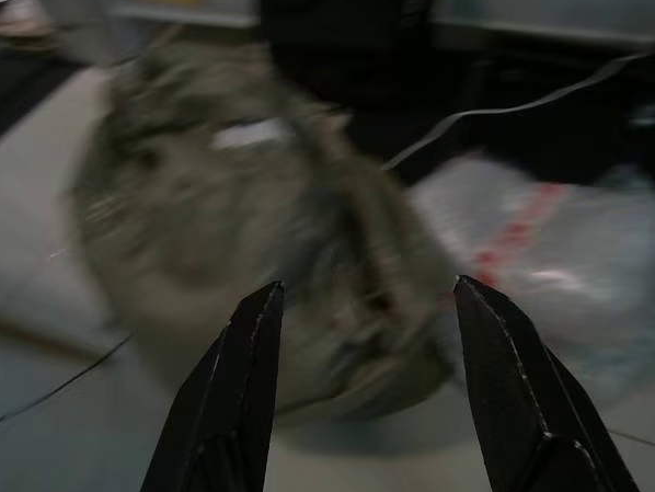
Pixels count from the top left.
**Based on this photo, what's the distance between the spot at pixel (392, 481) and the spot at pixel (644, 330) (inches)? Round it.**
21

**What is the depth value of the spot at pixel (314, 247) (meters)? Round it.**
0.57

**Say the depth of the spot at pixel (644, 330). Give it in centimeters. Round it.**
80

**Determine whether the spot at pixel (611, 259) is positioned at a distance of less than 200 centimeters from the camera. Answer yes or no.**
yes

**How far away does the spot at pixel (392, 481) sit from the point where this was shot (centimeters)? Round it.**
82

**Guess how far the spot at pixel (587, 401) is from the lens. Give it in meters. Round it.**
0.07

